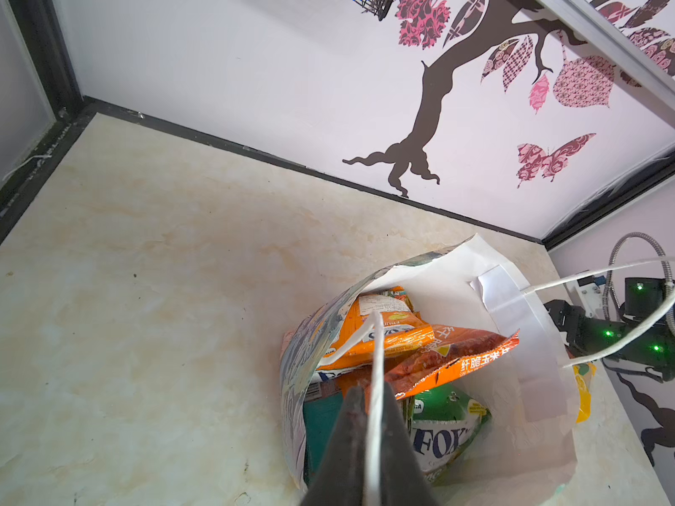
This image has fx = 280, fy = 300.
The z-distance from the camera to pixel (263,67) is 47cm.
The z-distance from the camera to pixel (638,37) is 42cm.
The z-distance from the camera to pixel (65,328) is 34cm.
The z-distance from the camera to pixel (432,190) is 70cm.
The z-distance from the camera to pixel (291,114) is 53cm.
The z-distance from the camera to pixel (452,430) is 23cm.
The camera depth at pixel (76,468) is 30cm.
